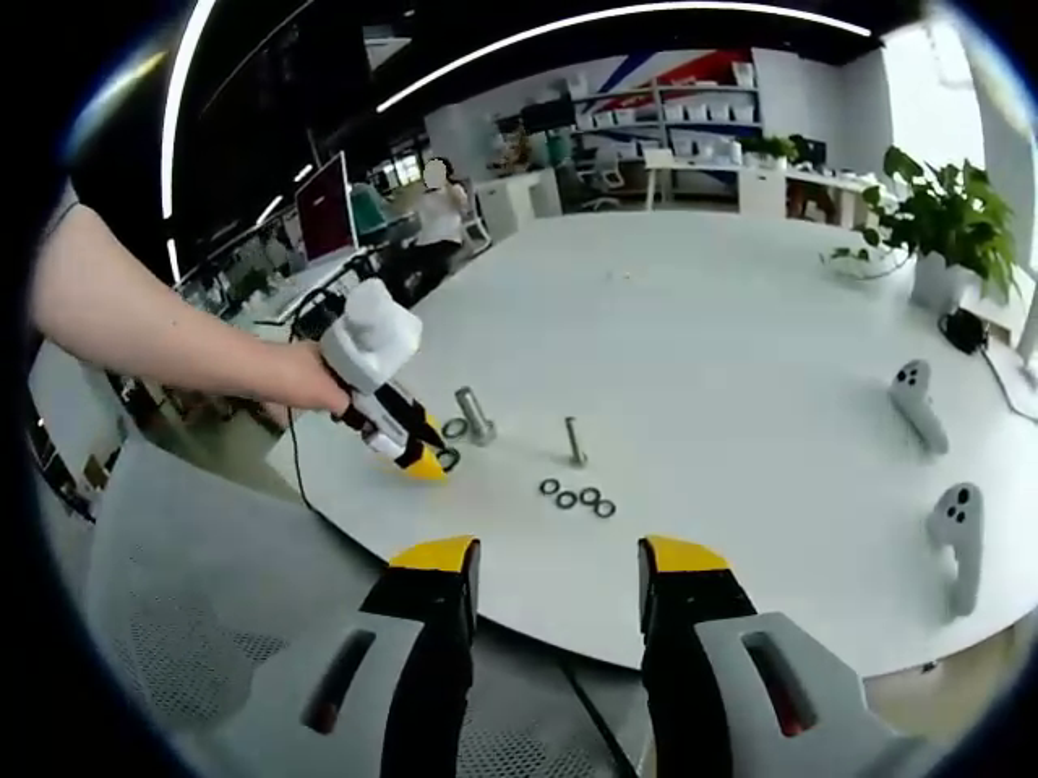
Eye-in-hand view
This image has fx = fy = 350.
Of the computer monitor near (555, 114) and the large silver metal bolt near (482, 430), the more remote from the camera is the computer monitor.
